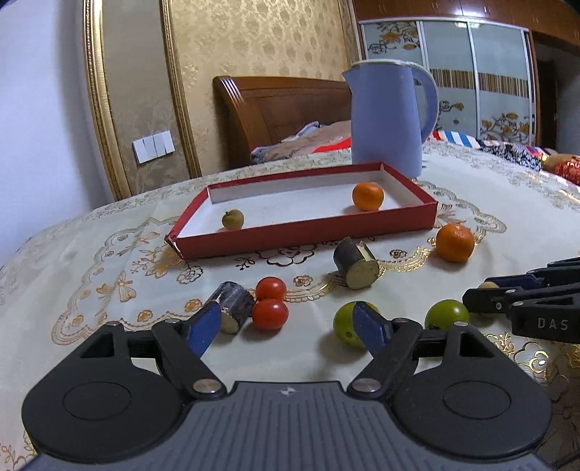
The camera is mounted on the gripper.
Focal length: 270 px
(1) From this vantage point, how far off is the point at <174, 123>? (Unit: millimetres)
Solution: 978 millimetres
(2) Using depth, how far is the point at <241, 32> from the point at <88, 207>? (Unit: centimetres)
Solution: 123.9 centimetres
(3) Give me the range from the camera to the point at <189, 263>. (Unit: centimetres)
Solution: 30.9 centimetres
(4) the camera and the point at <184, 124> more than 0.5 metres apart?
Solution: yes
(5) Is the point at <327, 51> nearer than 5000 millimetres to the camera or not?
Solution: yes
